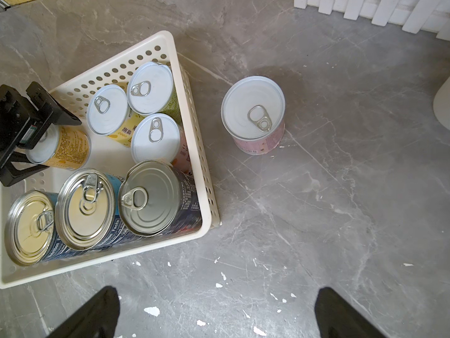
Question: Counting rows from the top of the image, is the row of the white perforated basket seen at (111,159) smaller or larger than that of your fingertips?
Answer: Smaller.

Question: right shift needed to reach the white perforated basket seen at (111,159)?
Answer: No.

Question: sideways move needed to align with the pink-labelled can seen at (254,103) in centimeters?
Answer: 5.0 cm right.

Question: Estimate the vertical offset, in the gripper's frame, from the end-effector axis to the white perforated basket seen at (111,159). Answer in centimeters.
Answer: 5.5 cm down.

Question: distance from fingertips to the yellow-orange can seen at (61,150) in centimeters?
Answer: 36.0 cm.

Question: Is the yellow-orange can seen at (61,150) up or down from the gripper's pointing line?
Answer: Down.

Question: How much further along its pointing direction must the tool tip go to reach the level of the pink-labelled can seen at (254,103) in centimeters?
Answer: 20.0 cm.

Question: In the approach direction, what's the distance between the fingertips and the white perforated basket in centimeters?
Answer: 28.9 cm.

